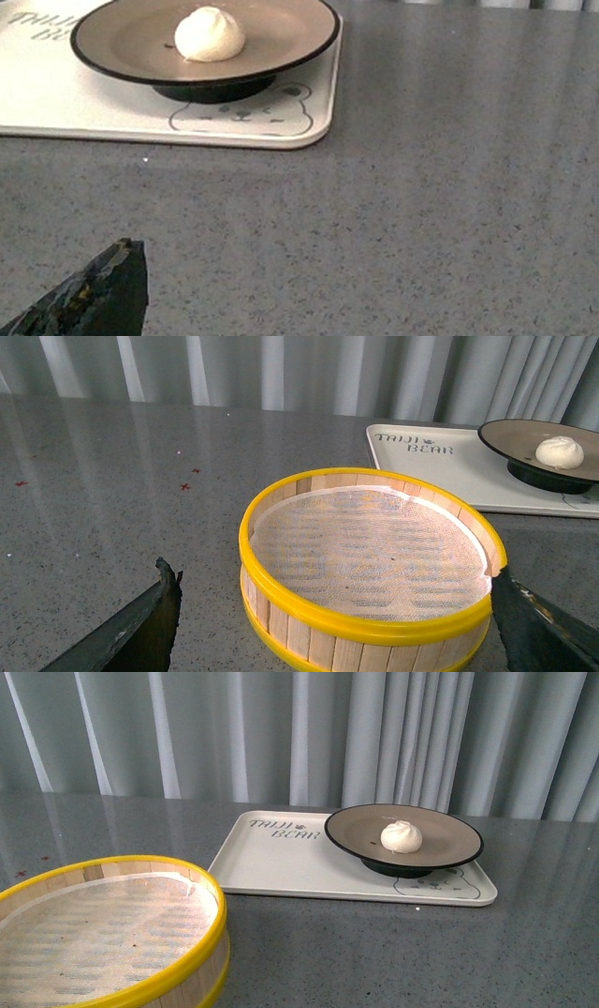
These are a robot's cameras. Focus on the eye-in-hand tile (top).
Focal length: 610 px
Looking at the image, how far left or right of the fingertips is the bun at (209, 34)? Measure in cm. A rough figure will do. Number only. Positive means right.
Answer: -11
Along the tool's pointing axis, how far past the tip is the bun at (209, 34)? Measure in cm. A rough figure will do. Number only.
Answer: 39
